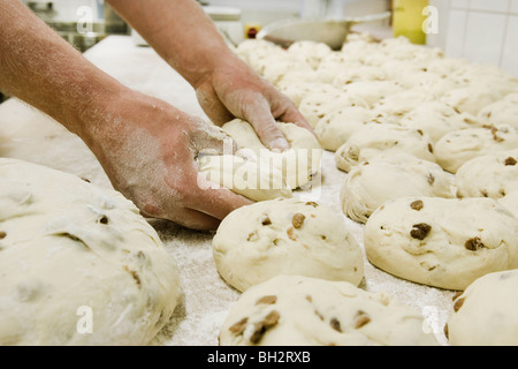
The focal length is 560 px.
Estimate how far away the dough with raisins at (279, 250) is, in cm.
43.7
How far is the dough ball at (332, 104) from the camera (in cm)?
82.7
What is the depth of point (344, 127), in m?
0.738
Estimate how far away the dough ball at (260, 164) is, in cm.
59.8
